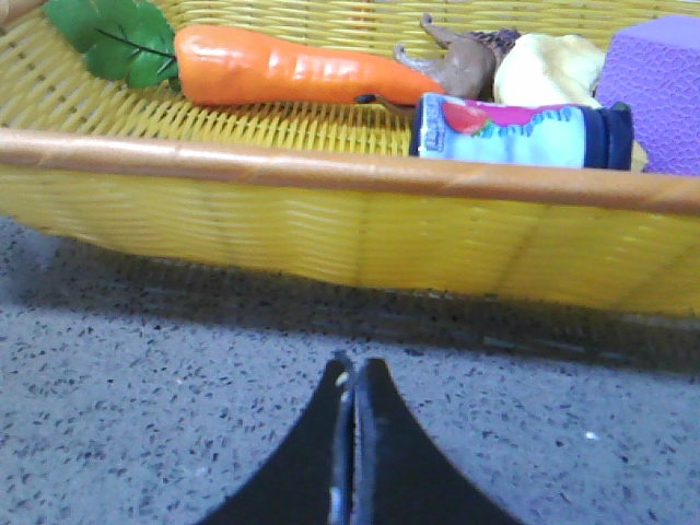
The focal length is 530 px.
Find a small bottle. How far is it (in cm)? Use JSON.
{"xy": [455, 128], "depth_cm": 20.4}
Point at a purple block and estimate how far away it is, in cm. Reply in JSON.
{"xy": [650, 73], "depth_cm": 24.9}
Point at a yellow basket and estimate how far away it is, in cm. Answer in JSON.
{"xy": [310, 190], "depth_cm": 13.3}
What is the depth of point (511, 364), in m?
0.175
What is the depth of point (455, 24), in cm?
35.4
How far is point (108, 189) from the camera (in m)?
0.143
